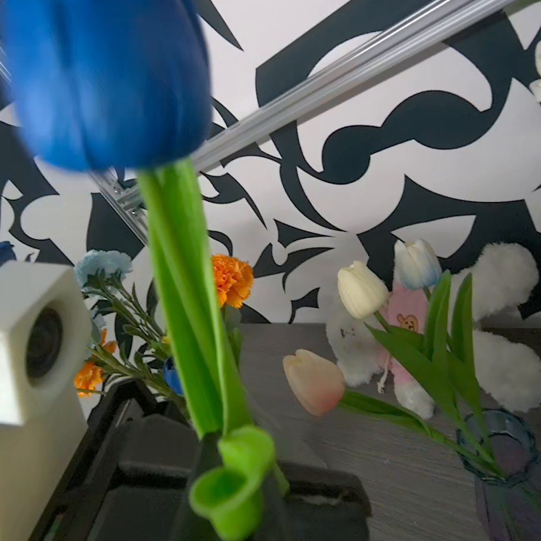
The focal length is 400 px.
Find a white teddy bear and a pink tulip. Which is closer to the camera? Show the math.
White teddy bear: at (505, 273), depth ≈ 47.5 cm
Pink tulip: at (316, 380), depth ≈ 28.4 cm
Compare the depths: 28.4 < 47.5
Closer: pink tulip
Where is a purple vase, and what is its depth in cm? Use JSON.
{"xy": [536, 511], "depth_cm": 30.8}
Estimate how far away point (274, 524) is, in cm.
6.5
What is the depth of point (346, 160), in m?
0.568
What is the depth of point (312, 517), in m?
0.109
